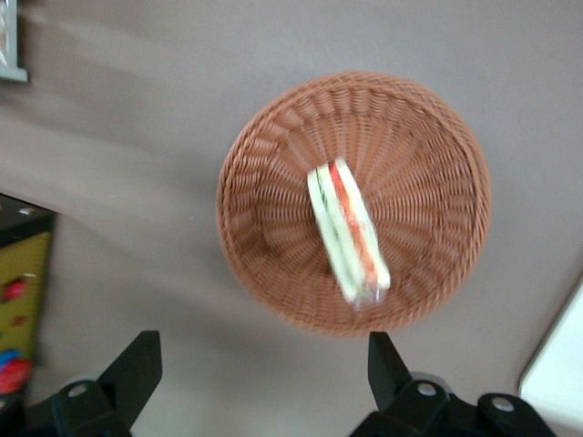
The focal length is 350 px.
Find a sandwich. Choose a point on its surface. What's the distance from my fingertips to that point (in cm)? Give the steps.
Where the fingertips would meet: pixel (267, 336), depth ≈ 16.3 cm
Sandwich: pixel (349, 231), depth ≈ 34.7 cm
Forward = object depth - fingertip depth = 34.7 - 16.3 = 18.4 cm
Right of the fingertips ≈ 6.6 cm
Down from the fingertips ≈ -4.4 cm
Straight-line distance = √(forward² + right² + down²) = √(18.4² + 6.6² + (-4.4)²) = 20.0 cm
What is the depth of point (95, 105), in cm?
41.7
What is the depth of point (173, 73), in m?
0.403
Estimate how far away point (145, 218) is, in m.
0.450
